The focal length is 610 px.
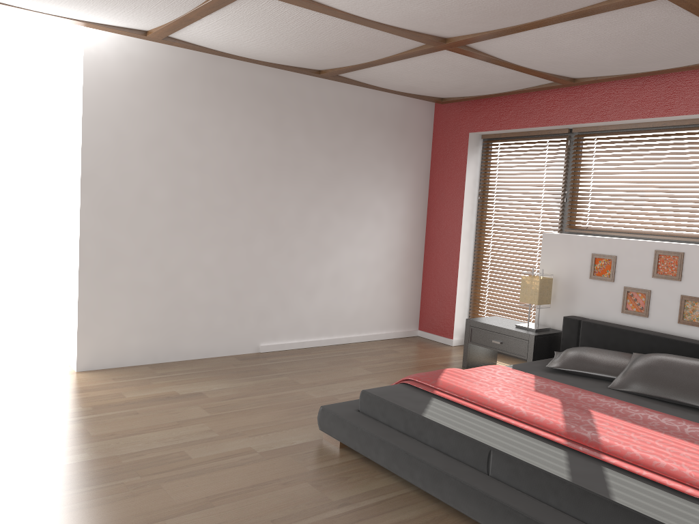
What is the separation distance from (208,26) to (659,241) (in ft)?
11.6

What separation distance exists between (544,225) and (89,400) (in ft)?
12.8

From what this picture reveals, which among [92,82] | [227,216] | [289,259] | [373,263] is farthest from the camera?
[373,263]

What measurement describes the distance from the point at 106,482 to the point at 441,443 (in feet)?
5.08

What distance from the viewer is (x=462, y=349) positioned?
590 centimetres

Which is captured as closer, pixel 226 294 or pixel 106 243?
pixel 106 243

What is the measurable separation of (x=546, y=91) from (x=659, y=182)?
48.6 inches

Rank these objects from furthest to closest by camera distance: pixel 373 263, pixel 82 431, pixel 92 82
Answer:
pixel 373 263
pixel 92 82
pixel 82 431

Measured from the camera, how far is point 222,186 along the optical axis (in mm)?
4914

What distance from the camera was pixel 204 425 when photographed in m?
3.51

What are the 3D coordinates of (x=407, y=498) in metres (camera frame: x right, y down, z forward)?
(0.27, 1.08, 2.77)

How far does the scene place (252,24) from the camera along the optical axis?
140 inches

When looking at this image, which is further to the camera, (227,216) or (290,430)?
(227,216)

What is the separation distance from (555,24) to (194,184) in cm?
286

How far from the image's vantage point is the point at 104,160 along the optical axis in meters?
4.35

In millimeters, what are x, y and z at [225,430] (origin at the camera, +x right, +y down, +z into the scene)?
(-707, 960, 3454)

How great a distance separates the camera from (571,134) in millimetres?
5215

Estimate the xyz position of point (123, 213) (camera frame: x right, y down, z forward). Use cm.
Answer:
(-167, -36, 447)

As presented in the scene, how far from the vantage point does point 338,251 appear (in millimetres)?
5689

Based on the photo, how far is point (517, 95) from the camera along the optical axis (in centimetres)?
540

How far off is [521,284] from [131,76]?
339 cm

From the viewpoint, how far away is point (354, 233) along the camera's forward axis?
5782mm

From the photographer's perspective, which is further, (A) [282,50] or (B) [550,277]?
(B) [550,277]
